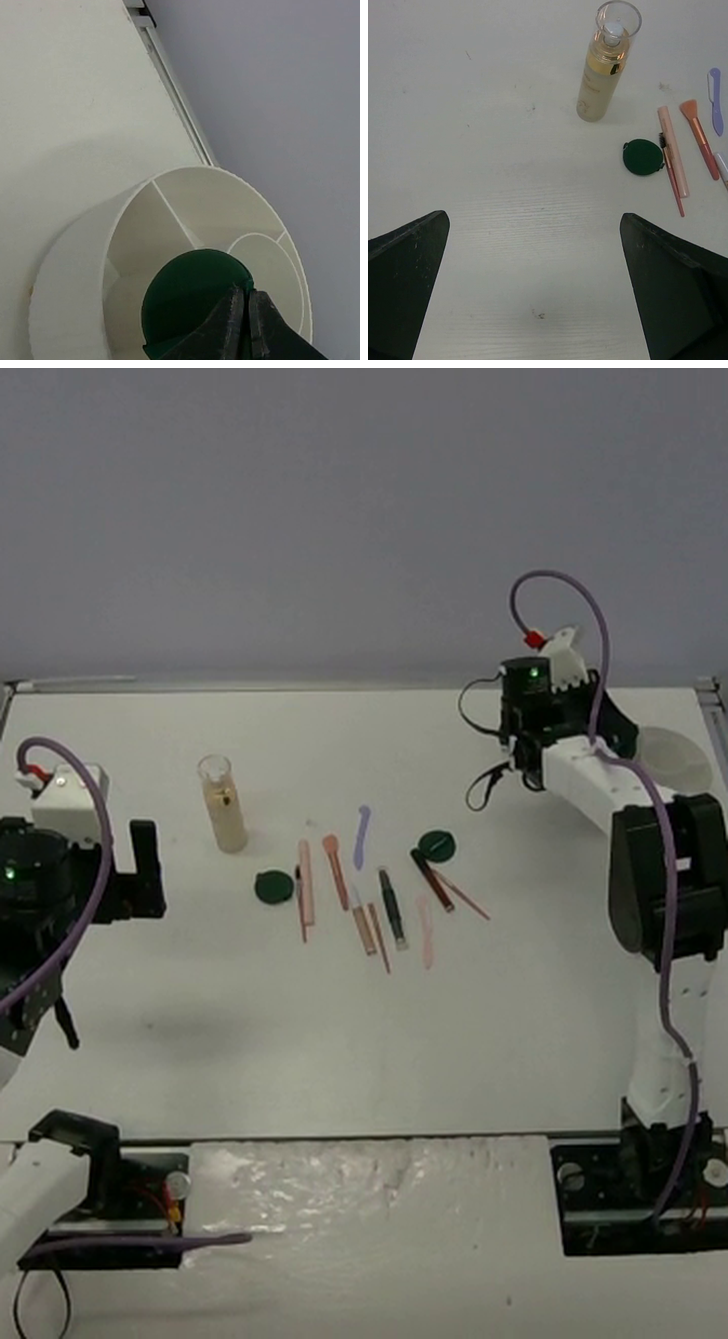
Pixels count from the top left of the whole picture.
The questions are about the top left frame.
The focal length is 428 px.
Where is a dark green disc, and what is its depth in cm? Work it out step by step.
Location: (186, 295)
Endpoints: (142, 325), (235, 257)
Size in pixels = sqrt((235 - 142)^2 + (325 - 257)^2) = 115 px
Physical size: about 4.2 cm
Depth = focal length * physical size / size in pixels = 428 * 4.2 / 115 = 15.6 cm
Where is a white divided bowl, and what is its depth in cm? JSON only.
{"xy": [66, 279], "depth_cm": 18.9}
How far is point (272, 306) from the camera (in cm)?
12.4
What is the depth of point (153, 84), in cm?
34.6
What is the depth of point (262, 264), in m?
0.22
